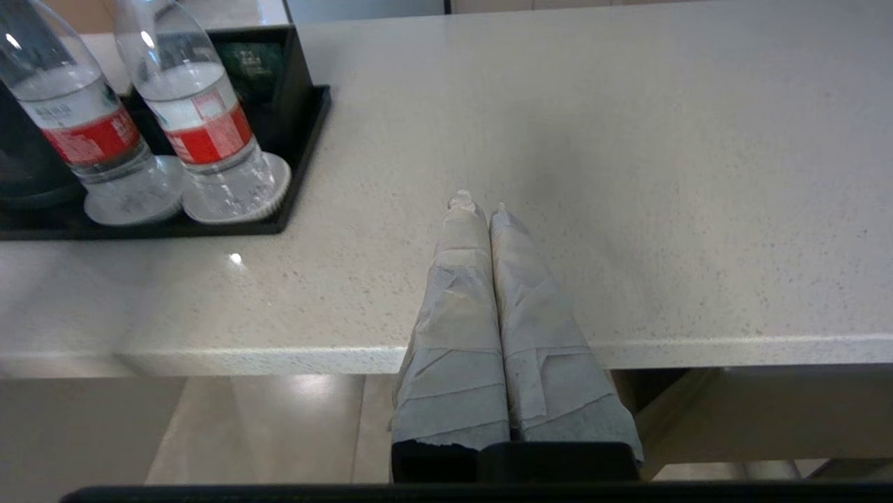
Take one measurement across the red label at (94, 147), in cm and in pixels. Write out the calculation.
True size ≈ 3.3 cm
Edge pixels: (87, 122), (99, 162)
Apparent size = √((99 - 87)² + (162 - 122)²) = 42 px
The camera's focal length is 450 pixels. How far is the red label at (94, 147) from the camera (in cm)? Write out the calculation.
Depth = focal length × true size / apparent size = 450 × 3.3 / 42 = 35.4 cm
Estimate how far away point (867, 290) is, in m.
0.341
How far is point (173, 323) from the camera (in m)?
0.356
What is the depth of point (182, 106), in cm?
33.7
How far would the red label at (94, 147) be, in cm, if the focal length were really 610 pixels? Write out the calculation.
Depth = focal length × true size / apparent size = 610 × 3.3 / 42 = 47.9 cm
